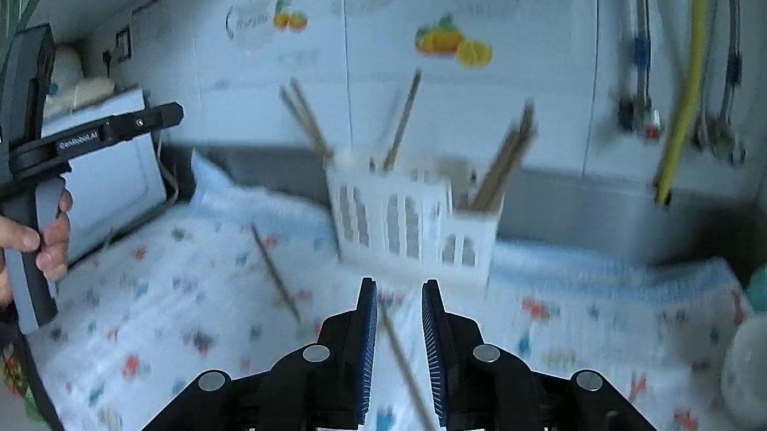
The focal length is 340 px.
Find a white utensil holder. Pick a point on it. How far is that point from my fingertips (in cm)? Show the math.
Where the fingertips would meet: pixel (397, 298), depth ~ 12.9 cm
White utensil holder: pixel (397, 220), depth ~ 36.0 cm
Ahead = object depth - fingertip depth = 36.0 - 12.9 = 23.1 cm
Right of the fingertips ~ 0.2 cm
Down from the fingertips ~ -1.9 cm
Total distance = sqrt(ahead**2 + right**2 + down**2) = sqrt(23.1**2 + 0.2**2 + (-1.9)**2) = 23.2 cm
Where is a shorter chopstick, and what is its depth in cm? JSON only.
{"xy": [268, 261], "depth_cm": 44.3}
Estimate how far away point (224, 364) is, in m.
0.286
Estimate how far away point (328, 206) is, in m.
0.534
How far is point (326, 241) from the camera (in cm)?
48.7
